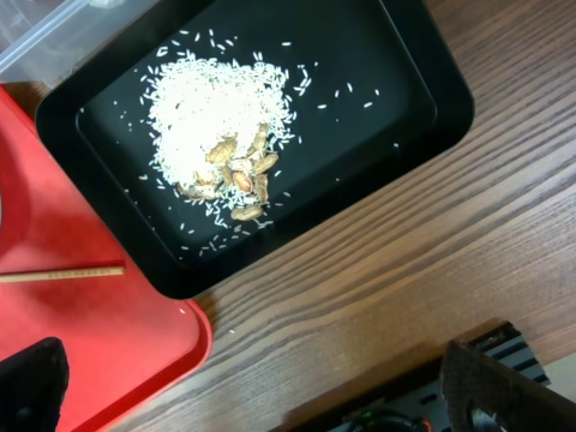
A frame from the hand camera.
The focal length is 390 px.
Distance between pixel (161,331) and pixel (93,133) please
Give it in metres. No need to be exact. 0.19 m
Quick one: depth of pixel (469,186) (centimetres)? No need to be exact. 32 cm
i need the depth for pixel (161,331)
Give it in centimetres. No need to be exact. 36 cm
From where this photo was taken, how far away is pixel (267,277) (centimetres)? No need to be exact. 35 cm
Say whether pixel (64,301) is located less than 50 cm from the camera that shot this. yes
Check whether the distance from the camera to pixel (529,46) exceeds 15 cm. yes
